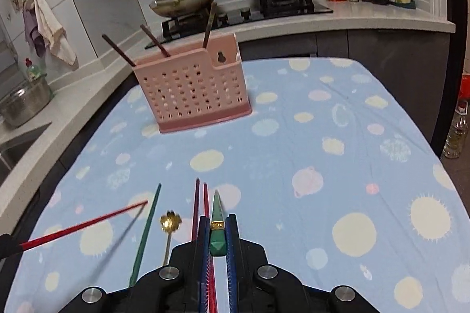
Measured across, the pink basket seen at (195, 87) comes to 18 cm.
